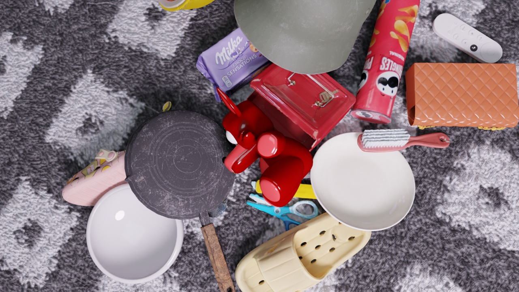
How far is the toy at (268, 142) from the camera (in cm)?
62.7
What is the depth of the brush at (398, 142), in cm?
66.1
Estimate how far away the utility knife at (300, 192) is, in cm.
69.3
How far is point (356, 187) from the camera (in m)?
0.637
